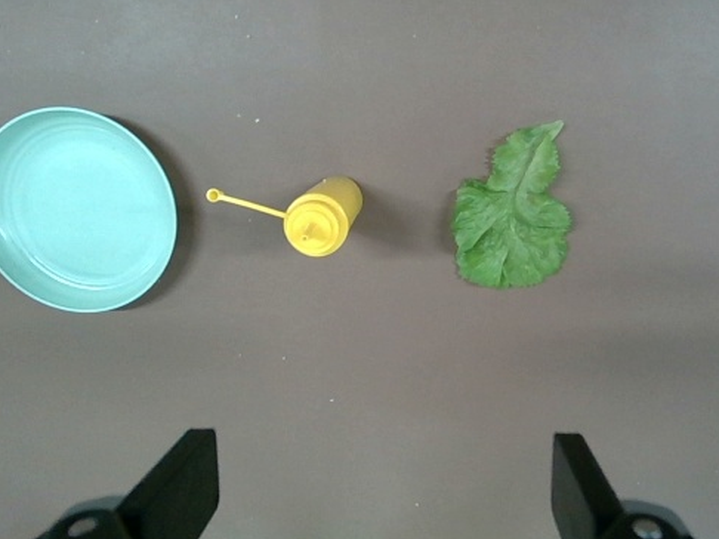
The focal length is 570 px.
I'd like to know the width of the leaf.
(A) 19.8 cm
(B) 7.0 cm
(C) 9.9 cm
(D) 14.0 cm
C
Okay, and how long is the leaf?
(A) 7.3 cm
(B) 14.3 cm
B
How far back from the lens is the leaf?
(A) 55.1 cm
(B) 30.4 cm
A
